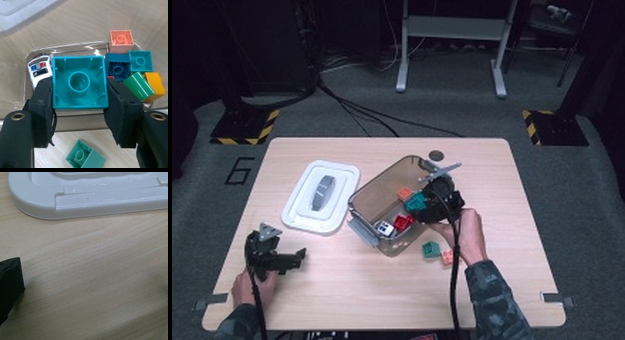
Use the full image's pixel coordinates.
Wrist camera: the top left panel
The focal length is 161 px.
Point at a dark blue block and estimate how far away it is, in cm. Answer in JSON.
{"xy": [117, 66], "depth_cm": 22.5}
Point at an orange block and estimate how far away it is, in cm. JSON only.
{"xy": [120, 40], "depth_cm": 24.3}
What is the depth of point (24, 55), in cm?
28.0
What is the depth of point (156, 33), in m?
0.220
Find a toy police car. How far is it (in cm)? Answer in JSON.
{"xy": [39, 69], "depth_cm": 21.9}
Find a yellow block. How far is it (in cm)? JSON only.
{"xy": [155, 82], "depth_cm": 20.8}
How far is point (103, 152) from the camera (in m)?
0.216
